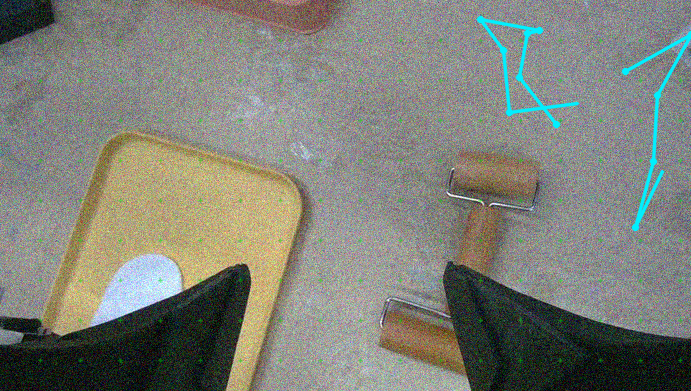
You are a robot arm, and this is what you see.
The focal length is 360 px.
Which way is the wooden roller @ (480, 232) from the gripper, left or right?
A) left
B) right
B
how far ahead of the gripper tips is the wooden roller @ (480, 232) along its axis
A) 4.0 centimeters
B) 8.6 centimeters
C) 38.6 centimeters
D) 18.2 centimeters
B
